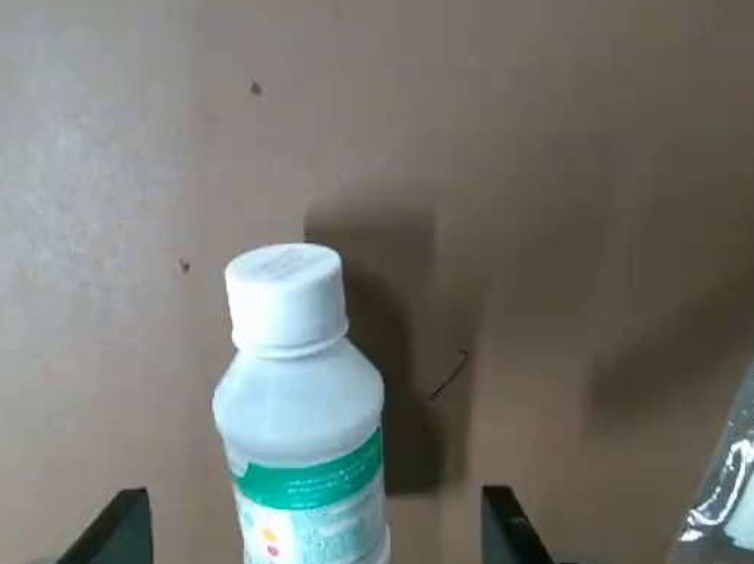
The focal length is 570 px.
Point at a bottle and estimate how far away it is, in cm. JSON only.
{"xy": [299, 394], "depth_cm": 13.7}
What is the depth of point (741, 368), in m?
0.16
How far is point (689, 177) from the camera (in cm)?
13.7
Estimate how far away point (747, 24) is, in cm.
12.2
